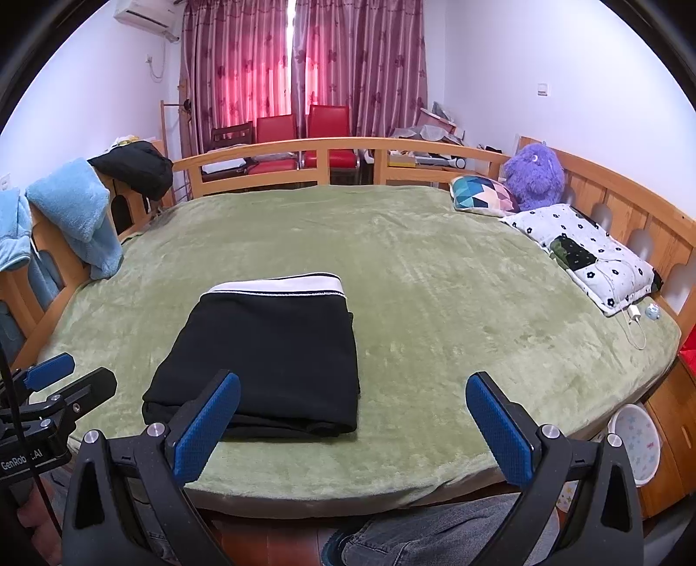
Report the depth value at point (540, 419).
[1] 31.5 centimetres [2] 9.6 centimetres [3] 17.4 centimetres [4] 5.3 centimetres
1
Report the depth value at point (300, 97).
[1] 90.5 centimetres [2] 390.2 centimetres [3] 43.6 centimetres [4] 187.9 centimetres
4
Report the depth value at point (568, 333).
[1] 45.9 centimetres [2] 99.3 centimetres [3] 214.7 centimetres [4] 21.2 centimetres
1
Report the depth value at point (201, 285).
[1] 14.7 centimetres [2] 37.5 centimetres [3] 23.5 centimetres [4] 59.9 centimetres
4
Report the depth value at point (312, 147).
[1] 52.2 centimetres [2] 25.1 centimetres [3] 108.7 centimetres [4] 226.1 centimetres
3
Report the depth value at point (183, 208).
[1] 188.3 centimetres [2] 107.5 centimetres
2
